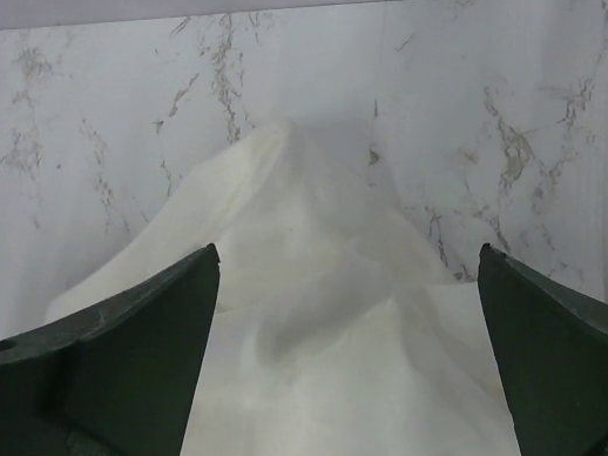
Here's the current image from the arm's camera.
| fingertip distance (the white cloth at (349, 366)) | 0.085 metres |
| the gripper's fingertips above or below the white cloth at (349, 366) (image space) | above |
